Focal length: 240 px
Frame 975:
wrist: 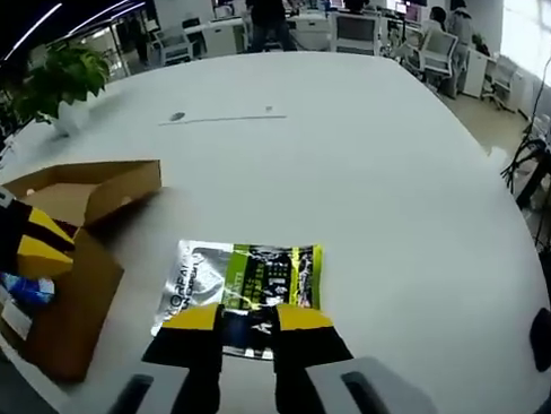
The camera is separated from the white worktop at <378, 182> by 12 inches.
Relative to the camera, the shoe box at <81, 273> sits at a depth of 7 inches.
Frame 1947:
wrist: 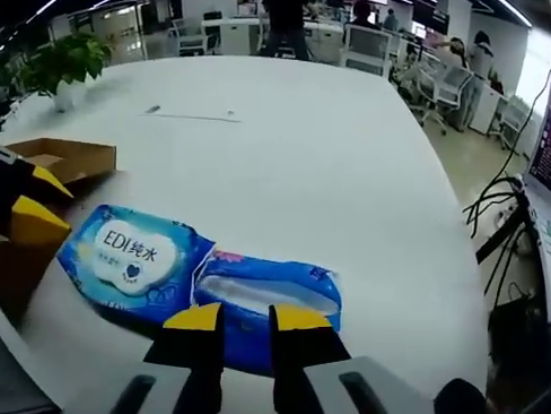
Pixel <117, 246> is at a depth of 8 inches.
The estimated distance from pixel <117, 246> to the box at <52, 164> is 6 inches.
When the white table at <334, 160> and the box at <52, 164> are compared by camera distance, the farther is the white table.
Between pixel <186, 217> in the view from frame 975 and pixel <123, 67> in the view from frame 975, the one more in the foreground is pixel <186, 217> in the view from frame 975.
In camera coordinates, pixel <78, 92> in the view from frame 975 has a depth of 19 inches.
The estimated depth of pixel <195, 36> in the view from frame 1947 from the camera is 101 inches.
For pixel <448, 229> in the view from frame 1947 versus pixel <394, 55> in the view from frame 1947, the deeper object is pixel <394, 55> in the view from frame 1947.
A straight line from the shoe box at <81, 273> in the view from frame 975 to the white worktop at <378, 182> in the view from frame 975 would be 15 inches long.
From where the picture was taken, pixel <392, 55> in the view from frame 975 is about 88 inches away.
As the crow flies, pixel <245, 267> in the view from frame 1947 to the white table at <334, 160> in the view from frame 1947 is 11 inches.
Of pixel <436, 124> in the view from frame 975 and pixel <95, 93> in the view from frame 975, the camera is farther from pixel <95, 93> in the view from frame 975.
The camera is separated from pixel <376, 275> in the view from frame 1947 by 10 inches.
